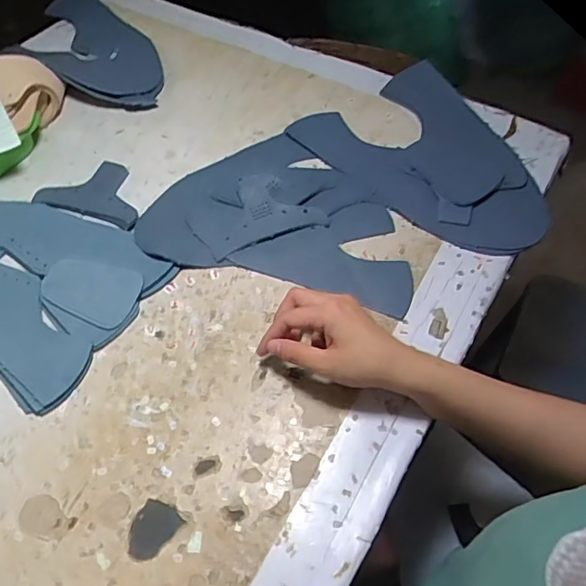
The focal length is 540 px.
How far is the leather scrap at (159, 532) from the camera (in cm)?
40.9
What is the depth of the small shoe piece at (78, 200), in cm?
60.2
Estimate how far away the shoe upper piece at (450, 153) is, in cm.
60.4
